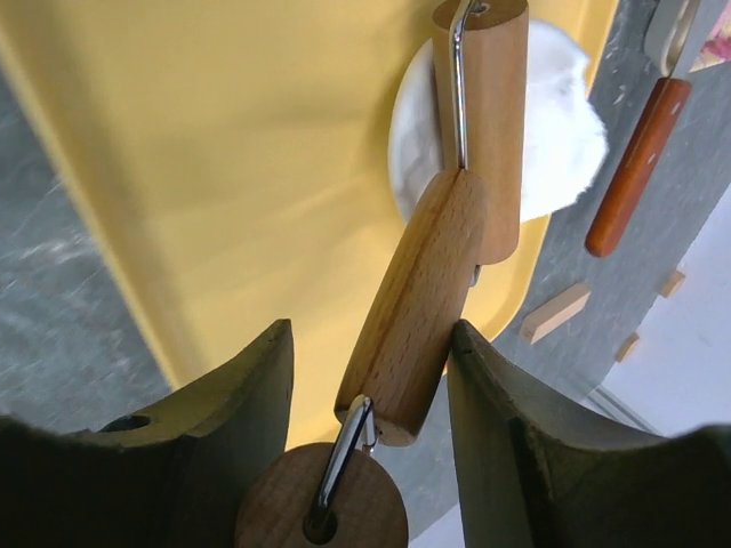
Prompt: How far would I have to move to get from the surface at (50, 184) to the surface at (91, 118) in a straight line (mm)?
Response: About 21 millimetres apart.

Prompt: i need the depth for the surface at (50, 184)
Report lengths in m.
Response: 0.128 metres or so.

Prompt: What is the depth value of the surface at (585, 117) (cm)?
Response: Approximately 18.0 centimetres.

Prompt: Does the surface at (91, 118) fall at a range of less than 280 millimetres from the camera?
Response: yes

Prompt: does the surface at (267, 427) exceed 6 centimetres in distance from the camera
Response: yes

